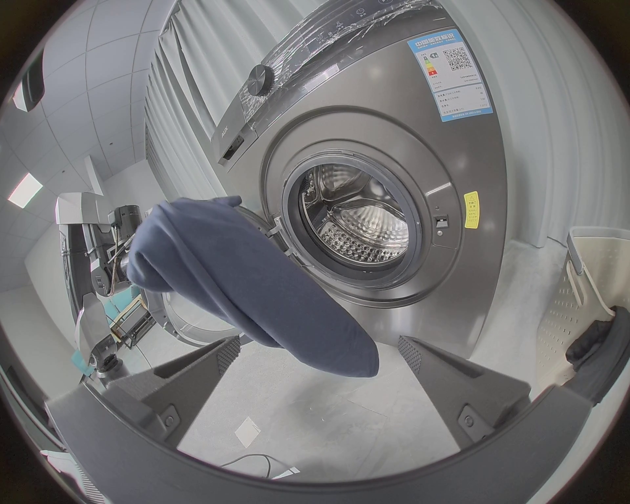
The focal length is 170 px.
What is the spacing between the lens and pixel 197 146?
107.3 cm

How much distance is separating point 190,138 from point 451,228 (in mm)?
1724

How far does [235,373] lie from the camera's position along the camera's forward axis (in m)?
0.680

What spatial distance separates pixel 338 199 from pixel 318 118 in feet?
1.457

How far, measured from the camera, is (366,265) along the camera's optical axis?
46.4 cm

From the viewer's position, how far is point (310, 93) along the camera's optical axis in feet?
0.663

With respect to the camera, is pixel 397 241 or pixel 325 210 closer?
pixel 397 241

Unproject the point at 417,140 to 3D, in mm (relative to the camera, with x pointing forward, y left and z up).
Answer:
(176, -133, 143)

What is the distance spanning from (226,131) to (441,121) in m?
0.449

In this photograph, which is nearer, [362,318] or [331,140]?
[331,140]

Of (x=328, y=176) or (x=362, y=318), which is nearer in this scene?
(x=362, y=318)

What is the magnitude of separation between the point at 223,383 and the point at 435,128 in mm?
1113

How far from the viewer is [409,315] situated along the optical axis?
37.6 cm

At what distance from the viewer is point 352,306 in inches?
19.65

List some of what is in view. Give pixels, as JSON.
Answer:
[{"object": "basket", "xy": [591, 289]}, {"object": "blue garment", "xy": [242, 283]}]

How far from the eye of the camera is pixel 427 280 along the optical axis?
297 mm

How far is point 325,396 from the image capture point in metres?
0.467

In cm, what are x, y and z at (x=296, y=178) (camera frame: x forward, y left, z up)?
(33.3, 3.8, 15.0)
